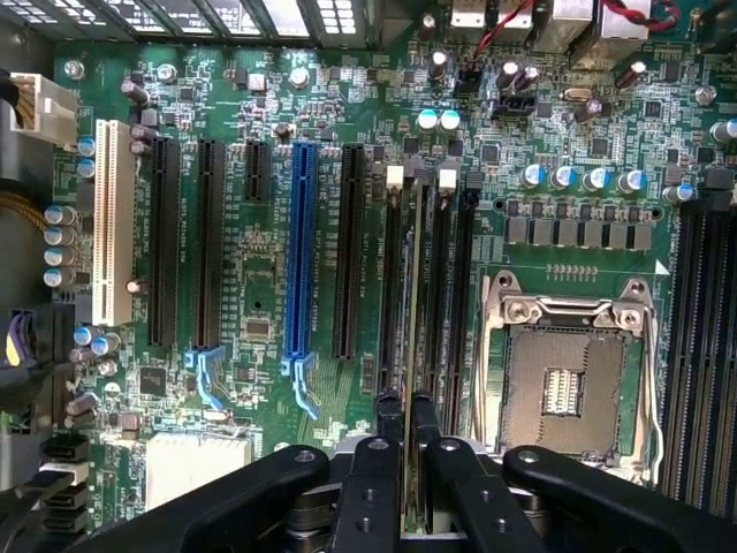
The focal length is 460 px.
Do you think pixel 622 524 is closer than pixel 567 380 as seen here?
Yes

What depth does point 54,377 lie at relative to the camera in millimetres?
193

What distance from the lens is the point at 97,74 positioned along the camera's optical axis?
7.80 inches

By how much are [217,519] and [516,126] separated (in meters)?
0.180

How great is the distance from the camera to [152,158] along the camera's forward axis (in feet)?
0.622

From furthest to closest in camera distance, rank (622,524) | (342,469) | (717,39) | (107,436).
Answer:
(107,436)
(717,39)
(342,469)
(622,524)

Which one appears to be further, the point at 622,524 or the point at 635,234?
the point at 635,234

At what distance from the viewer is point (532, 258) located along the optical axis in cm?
19.4

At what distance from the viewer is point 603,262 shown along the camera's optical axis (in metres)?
0.193

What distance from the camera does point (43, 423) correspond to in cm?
18.8

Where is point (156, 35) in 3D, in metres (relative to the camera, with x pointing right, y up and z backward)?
(-0.090, 0.105, -0.191)

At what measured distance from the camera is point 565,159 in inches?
7.55

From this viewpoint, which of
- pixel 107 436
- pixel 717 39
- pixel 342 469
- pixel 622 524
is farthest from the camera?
pixel 107 436

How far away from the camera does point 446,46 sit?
0.191m

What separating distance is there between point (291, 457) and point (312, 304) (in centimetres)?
10.3

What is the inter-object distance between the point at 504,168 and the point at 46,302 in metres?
0.214

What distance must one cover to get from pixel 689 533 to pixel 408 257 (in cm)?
13.6

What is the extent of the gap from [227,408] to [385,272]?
3.72 inches

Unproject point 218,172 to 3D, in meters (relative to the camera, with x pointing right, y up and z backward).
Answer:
(-0.063, 0.047, -0.192)

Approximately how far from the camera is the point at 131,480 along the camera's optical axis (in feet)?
0.684

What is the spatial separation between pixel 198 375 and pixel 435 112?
15.0 centimetres

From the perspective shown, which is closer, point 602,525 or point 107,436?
point 602,525

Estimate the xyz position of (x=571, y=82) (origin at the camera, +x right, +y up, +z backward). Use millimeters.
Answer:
(86, 84, -190)
